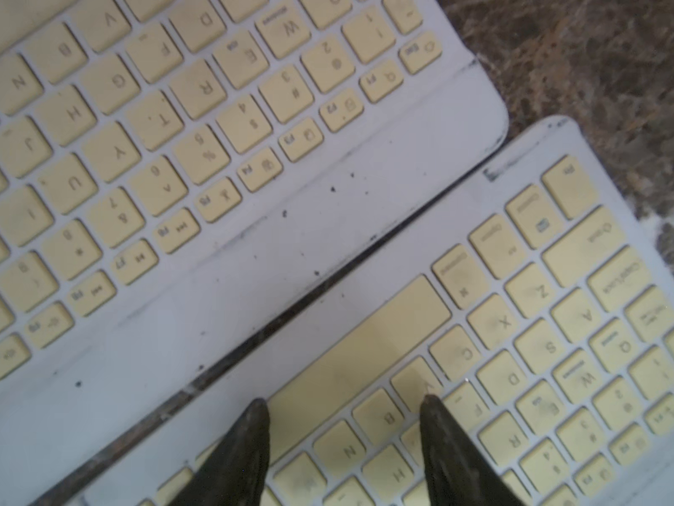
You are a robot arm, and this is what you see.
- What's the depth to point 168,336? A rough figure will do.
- About 0.09 m.
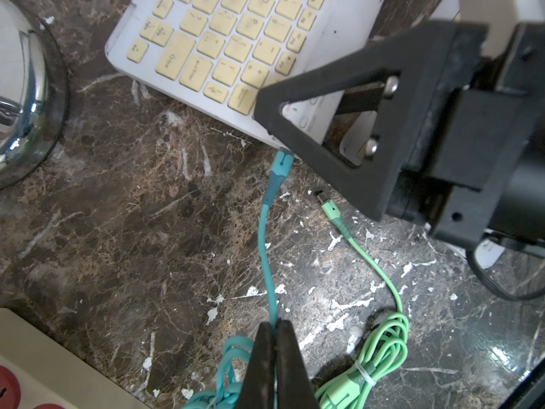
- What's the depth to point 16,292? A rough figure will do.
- About 0.18 m.
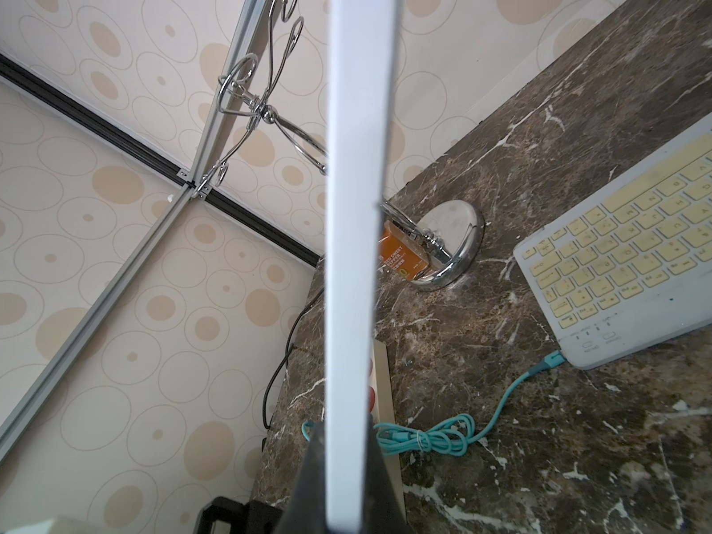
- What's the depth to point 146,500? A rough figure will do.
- About 0.55 m.
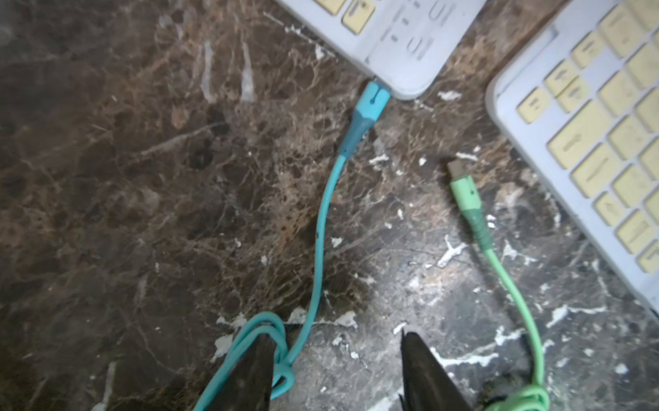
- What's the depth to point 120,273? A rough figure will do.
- About 0.12 m.
